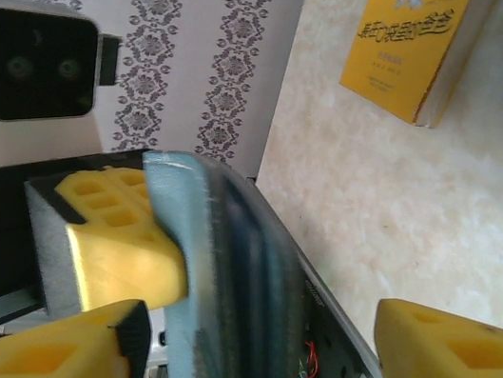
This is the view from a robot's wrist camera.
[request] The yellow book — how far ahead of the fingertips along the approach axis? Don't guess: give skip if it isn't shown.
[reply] 22.9 cm.
